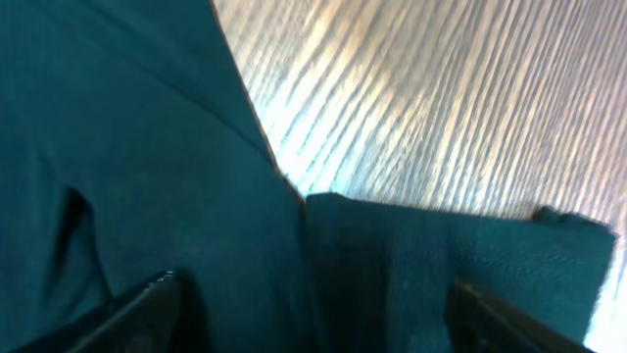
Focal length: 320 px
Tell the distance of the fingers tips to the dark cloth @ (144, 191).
About 8.9 cm.
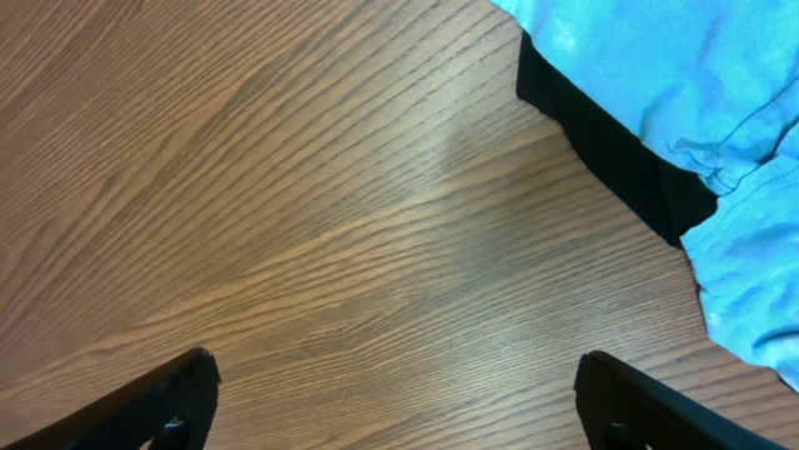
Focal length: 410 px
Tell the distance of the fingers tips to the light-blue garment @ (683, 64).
About 20.9 cm.
